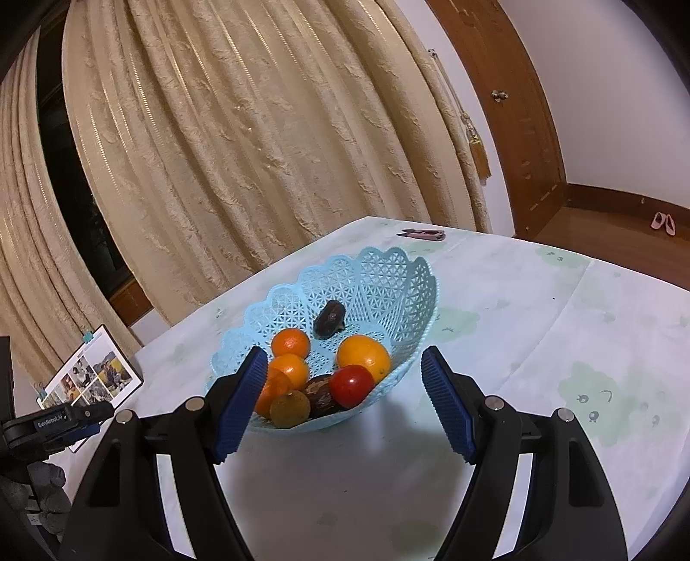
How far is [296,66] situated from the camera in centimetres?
60.0

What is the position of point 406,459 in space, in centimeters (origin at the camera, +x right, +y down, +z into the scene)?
(3.9, 10.8, 13.2)

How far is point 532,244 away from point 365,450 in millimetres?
275

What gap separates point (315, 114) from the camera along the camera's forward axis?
2.263 ft

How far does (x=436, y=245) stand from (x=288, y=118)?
63.9cm

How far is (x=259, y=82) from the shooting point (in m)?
0.614

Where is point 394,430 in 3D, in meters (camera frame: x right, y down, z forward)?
(0.035, 0.098, 0.155)

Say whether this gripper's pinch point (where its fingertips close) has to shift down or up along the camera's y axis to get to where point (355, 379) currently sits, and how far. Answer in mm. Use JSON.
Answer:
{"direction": "down", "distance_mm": 24}

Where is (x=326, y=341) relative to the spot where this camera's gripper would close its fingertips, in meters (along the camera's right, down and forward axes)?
(-0.017, 0.023, 0.140)

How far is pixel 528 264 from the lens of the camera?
0.224 metres

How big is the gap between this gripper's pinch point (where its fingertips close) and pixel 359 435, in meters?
0.078

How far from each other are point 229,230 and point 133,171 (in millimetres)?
361

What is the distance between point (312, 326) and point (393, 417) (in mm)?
155

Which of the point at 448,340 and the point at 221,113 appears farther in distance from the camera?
the point at 221,113

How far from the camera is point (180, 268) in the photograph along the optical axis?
26.28 inches

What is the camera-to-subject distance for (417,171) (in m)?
0.845

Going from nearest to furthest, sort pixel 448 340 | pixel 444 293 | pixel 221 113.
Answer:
pixel 448 340, pixel 444 293, pixel 221 113

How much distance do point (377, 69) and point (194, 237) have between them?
31.09 inches

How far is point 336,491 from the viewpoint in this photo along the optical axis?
5.11 inches

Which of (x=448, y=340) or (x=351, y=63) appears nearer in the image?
(x=448, y=340)

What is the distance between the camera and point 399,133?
79.6 cm

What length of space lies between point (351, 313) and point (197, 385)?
233 millimetres

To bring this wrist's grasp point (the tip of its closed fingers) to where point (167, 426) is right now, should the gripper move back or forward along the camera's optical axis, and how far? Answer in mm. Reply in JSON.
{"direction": "back", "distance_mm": 66}

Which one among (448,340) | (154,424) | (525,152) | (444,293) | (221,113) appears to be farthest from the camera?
(525,152)

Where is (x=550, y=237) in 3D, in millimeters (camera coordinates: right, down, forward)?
(1400, -306, 1353)

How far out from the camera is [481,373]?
159mm
